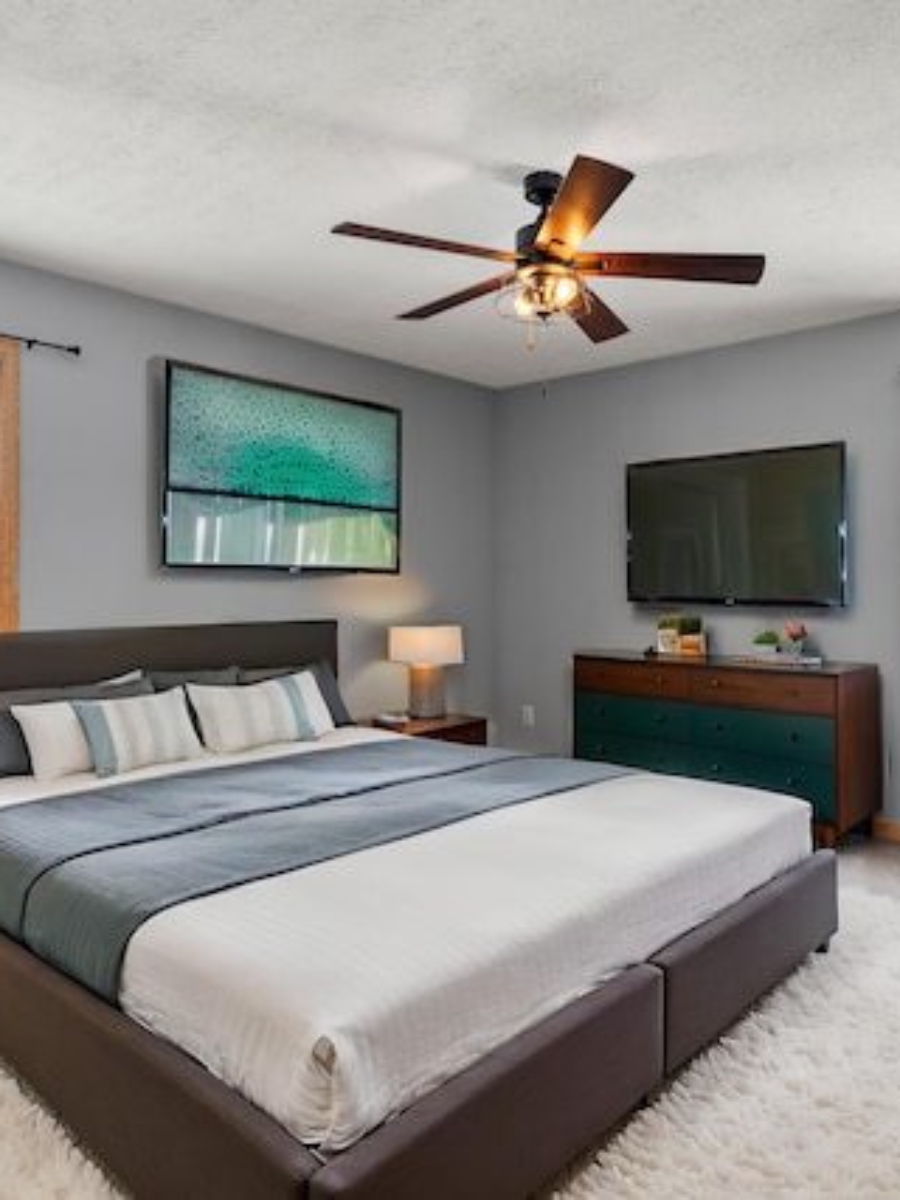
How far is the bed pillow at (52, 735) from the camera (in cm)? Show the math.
Opposite edges: (40, 702), (63, 778)
Physical span ≈ 30.0 cm
Span in pixels = √((63 − 40)² + (778 − 702)²) = 79 px
Focal length ≈ 900 px
Distance from the camera = focal length × physical span / span in pixels = 900 × 30.0 / 79 = 341.8 cm
